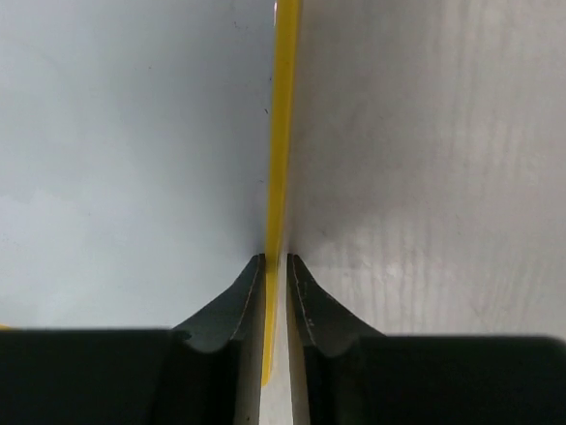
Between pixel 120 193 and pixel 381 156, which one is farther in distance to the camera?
pixel 120 193

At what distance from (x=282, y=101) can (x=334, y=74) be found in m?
0.018

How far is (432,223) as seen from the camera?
0.133 metres

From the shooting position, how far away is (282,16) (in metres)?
0.109

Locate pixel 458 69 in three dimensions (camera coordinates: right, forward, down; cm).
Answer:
(4.9, 10.6, -4.0)

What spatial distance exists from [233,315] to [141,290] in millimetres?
113

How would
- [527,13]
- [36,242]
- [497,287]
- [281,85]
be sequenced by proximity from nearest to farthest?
[527,13], [281,85], [497,287], [36,242]

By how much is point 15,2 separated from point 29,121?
42 mm

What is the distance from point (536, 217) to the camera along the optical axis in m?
0.123

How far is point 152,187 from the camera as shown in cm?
15.0

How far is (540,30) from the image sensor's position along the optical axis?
0.098 meters

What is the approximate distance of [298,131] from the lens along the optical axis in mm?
126

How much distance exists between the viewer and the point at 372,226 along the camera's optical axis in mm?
138

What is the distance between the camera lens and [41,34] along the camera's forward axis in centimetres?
12.7

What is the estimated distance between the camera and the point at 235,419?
0.212ft

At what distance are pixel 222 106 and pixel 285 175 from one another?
3.2cm

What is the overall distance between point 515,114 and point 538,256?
5.2 cm

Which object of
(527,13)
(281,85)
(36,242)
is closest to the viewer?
(527,13)

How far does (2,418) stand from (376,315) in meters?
0.147

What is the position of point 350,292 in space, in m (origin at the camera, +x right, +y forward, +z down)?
(0.028, 0.157, 0.033)

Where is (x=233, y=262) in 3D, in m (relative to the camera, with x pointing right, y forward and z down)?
(-0.021, 0.162, 0.021)

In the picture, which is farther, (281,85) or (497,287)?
(497,287)

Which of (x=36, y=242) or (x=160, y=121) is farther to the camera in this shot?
(x=36, y=242)
